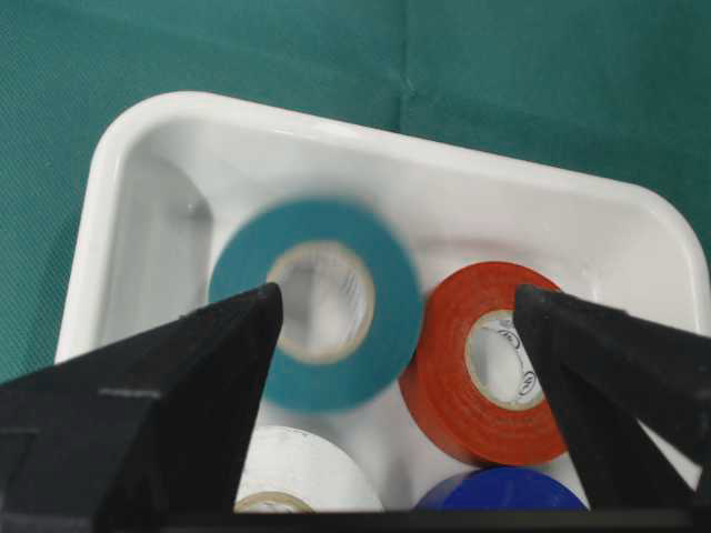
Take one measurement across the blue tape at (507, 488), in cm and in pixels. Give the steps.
Actual size ≈ 4.7 cm
Opposite edges: (431, 488), (567, 488)
Size in the image = 567 − 431 = 136 px
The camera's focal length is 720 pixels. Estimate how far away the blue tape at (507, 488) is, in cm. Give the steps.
Depth = focal length × actual size / size in the image = 720 × 4.7 / 136 = 24.9 cm
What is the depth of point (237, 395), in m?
0.128
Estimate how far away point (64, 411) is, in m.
0.082
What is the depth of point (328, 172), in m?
0.250
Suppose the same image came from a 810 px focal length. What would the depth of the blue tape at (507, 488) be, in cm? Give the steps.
Depth = focal length × actual size / size in the image = 810 × 4.7 / 136 = 28.0 cm
